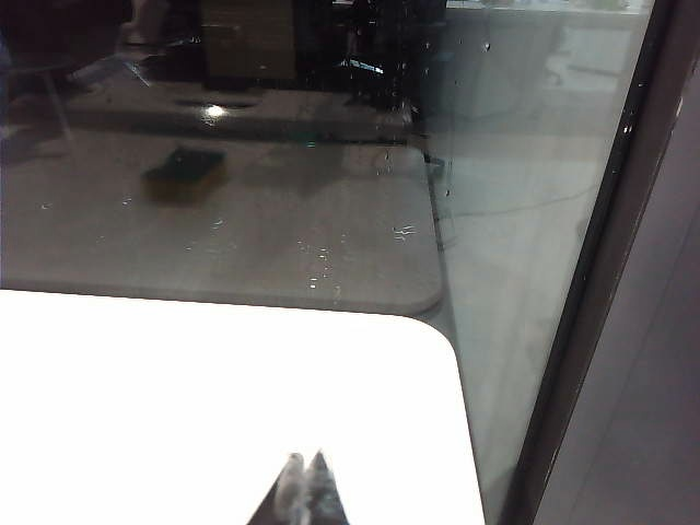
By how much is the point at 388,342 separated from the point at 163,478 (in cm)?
18.8

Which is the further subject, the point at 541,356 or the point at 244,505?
the point at 541,356

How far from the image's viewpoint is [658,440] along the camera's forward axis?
44.1 cm

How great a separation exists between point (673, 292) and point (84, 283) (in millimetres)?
488

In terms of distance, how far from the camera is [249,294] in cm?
45.3

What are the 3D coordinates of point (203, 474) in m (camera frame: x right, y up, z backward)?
(-0.088, -0.124, -0.290)

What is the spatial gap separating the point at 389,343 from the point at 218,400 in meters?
0.14

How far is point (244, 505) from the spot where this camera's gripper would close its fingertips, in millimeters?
210

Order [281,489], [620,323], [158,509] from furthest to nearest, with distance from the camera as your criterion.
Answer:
[620,323] > [158,509] > [281,489]

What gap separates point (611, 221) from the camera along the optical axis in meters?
0.38

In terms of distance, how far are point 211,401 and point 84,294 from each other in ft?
0.64

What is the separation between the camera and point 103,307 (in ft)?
1.40

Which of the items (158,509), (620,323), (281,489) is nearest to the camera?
(281,489)

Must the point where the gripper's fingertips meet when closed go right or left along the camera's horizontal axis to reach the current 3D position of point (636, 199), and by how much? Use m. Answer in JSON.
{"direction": "right", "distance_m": 0.203}

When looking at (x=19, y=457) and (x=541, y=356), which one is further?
(x=541, y=356)

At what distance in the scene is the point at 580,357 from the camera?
1.388ft

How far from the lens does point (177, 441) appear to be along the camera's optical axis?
31.0 centimetres

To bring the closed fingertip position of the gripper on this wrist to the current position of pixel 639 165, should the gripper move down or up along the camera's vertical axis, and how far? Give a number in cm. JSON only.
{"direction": "up", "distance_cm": 10.3}

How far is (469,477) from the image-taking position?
0.30 m

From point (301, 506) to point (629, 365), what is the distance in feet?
1.31

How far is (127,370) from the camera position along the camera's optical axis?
0.36 meters

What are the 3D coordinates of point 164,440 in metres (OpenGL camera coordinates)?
(-0.119, -0.111, -0.311)

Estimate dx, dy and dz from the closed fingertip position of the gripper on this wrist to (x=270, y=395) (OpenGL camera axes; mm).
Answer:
(-51, -57, -252)

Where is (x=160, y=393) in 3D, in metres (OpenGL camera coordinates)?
(-0.135, -0.091, -0.345)

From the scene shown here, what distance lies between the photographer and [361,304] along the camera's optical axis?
449mm
